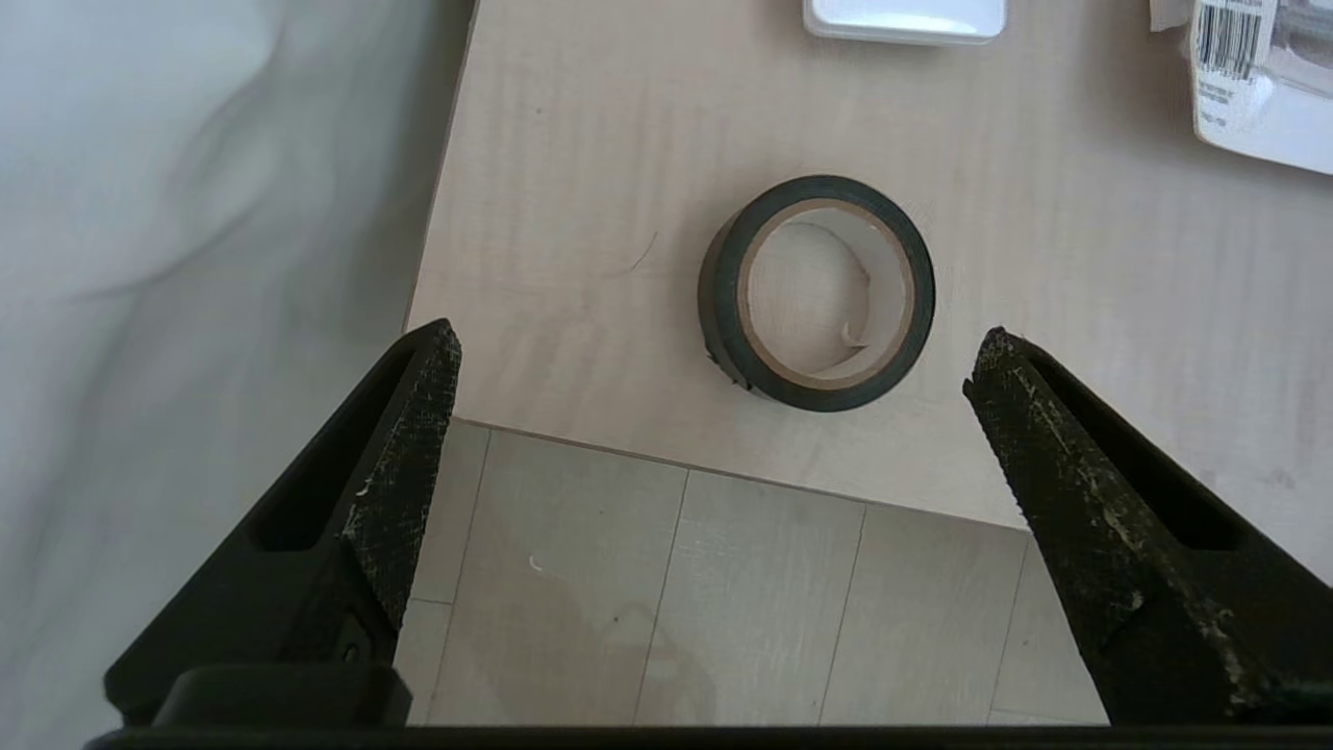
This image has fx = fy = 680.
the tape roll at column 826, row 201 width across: 5.8 centimetres
